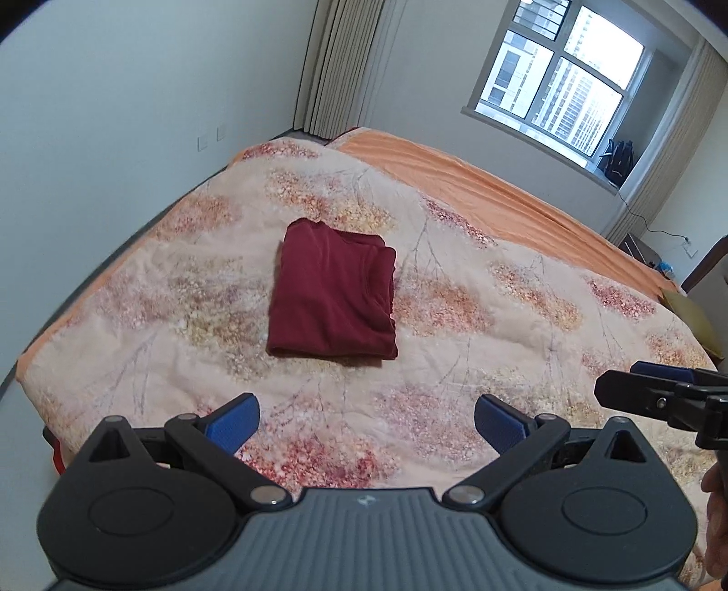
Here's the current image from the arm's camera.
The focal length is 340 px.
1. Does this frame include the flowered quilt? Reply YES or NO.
YES
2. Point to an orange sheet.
x=500, y=191
